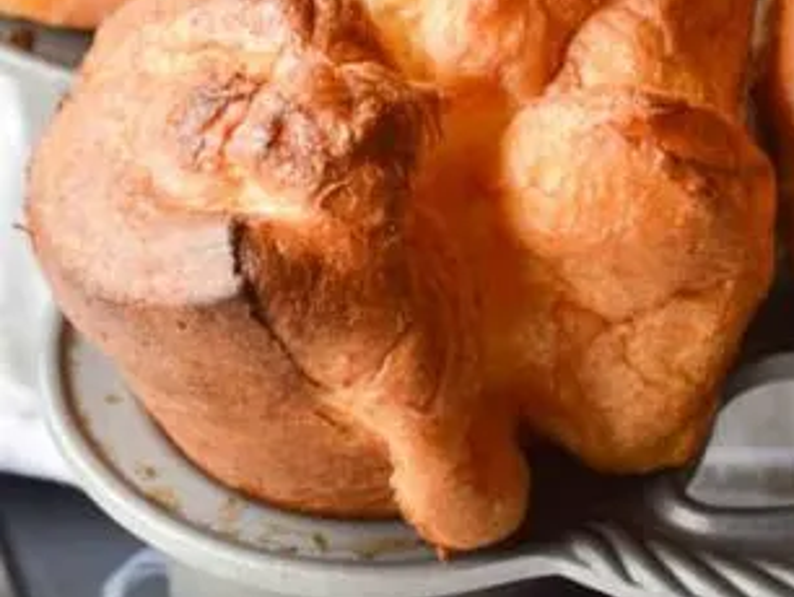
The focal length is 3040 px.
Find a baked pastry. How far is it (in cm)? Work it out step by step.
Location: (424, 182)
Edge pixels: (107, 349), (751, 6)
Apparent size = √((751 − 107)² + (349 − 6)²) = 730 px
Actual size ≈ 10.3 cm
Distance from the camera = focal length × actual size ÷ apparent size = 3040 × 10.3 ÷ 730 = 42.9 cm
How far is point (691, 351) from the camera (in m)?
0.439
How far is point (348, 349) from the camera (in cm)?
41.3
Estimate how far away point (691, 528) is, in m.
0.440
